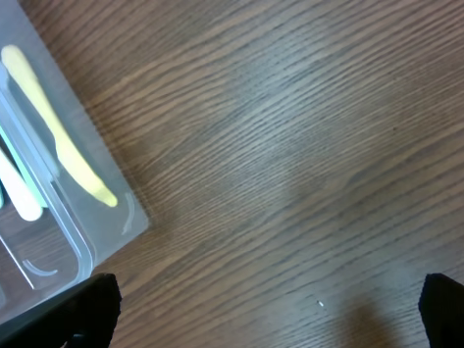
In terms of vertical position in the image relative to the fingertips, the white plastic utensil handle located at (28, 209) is further up.
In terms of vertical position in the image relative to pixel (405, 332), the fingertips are further up.
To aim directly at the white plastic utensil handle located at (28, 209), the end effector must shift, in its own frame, down.
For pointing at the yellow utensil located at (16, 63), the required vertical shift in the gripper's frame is up.
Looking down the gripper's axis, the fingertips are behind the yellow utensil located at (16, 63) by 23.3 centimetres.
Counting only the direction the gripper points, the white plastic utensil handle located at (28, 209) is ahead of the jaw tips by 19.1 centimetres.
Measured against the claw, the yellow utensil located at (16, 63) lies left.
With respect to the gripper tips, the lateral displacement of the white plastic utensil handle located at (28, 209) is 23.0 centimetres left.
